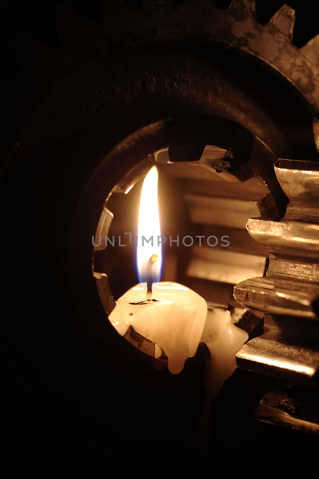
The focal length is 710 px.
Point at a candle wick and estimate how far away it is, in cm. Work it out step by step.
Location: (150, 276)
Edge pixels: (148, 301), (152, 254)
Apparent size = sqrt((152 - 148)^2 + (301 - 254)^2) = 47 px
Physical size: about 1.1 cm
Depth = focal length * physical size / apparent size = 710 * 1.1 / 47 = 16.6 cm
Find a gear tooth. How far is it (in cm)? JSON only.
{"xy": [284, 20], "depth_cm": 15.2}
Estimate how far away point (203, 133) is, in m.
0.150
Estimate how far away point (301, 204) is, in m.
0.148
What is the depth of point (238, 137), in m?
0.151
